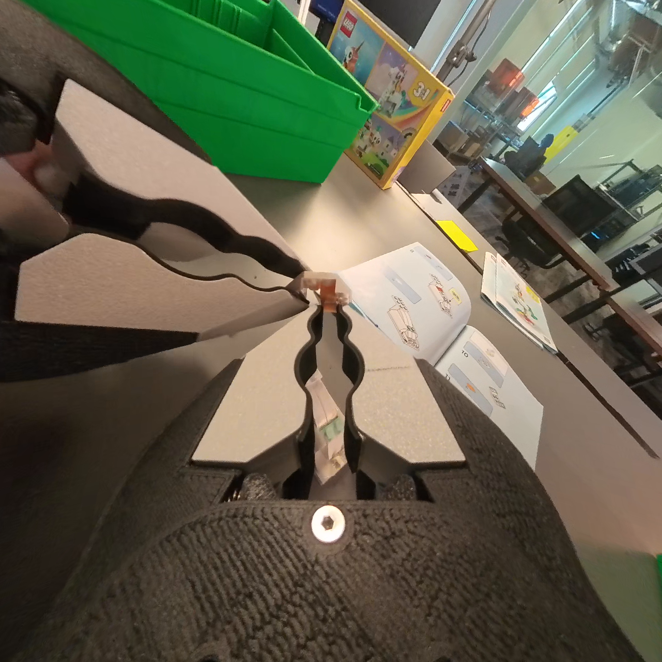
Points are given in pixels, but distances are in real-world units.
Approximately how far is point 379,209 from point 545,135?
6.511m

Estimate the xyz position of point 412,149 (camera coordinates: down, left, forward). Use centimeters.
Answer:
(-27.5, -12.3, 42.0)

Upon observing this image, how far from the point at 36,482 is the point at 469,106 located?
6408 millimetres

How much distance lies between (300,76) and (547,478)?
0.407m

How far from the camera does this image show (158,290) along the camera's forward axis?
8.4cm

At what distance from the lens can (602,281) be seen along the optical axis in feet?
5.670

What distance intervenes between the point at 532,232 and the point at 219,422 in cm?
313.6

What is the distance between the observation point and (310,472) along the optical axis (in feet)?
0.508

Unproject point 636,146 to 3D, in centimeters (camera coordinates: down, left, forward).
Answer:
(-265.9, -439.7, 400.0)

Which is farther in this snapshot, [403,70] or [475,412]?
[403,70]

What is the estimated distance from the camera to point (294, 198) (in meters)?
0.306

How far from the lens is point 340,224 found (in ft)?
1.071

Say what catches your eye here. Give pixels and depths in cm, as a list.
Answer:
- brown brick [328,291]: 13.6 cm
- green bin [229,89]: 20.3 cm
- yellow lego box [397,97]: 38.5 cm
- yellow note [457,234]: 51.6 cm
- open instruction booklet [430,315]: 26.3 cm

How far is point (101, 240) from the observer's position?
0.248 ft

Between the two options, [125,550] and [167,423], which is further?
[167,423]

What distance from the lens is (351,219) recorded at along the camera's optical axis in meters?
0.346

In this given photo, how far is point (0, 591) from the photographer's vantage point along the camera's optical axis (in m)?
0.089

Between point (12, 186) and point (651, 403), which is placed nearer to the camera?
point (12, 186)
